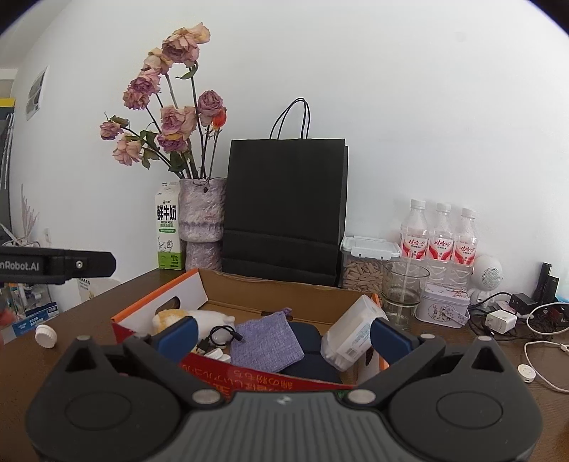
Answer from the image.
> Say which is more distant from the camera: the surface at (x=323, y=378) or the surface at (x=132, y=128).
The surface at (x=132, y=128)
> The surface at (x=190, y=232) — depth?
58.2 cm
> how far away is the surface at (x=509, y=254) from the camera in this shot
47.8 cm
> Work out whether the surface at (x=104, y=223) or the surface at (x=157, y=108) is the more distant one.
The surface at (x=104, y=223)
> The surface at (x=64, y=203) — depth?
96.3 cm
